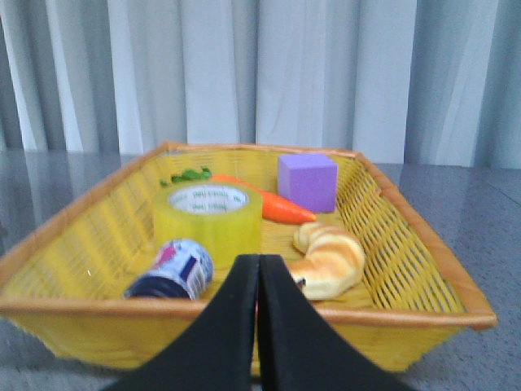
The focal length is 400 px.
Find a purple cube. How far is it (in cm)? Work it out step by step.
Position in the image: (308, 175)
Edges: (278, 182), (336, 182)
Apparent span = 336 - 278 = 58 px
True span ≈ 7.4 cm
Distance = focal length × true span / apparent span = 400 × 7.4 / 58 = 51.0 cm
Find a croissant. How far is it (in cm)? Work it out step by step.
Position in the image: (330, 269)
Edges: (304, 258), (362, 270)
Apparent span = √((362 - 304)² + (270 - 258)²) = 59 px
True span ≈ 5.0 cm
Distance = focal length × true span / apparent span = 400 × 5.0 / 59 = 33.9 cm
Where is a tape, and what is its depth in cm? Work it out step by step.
Position in the image: (217, 215)
Edges: (154, 225), (260, 225)
Apparent span = 260 - 154 = 106 px
True span ≈ 10.1 cm
Distance = focal length × true span / apparent span = 400 × 10.1 / 106 = 38.1 cm
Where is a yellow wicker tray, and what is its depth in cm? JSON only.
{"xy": [63, 278], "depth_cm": 28.0}
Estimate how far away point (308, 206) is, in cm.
48.9
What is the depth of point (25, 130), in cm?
76.5
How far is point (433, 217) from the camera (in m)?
0.512
